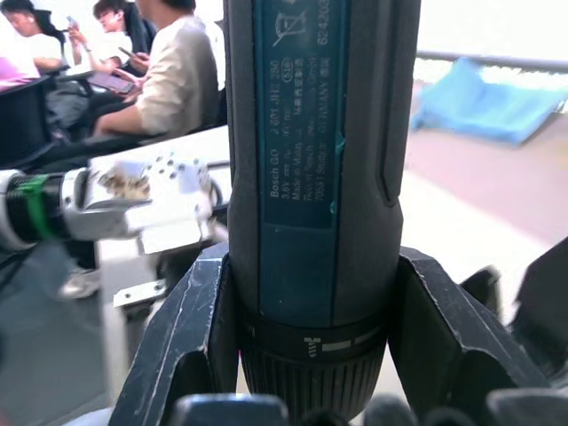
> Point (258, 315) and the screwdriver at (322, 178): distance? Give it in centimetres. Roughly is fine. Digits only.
3
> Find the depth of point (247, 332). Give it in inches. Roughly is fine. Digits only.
3
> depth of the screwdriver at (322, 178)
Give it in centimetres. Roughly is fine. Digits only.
6
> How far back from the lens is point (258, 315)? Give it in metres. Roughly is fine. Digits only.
0.07
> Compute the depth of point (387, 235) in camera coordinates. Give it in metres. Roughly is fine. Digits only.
0.07
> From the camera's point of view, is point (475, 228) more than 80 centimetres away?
No.
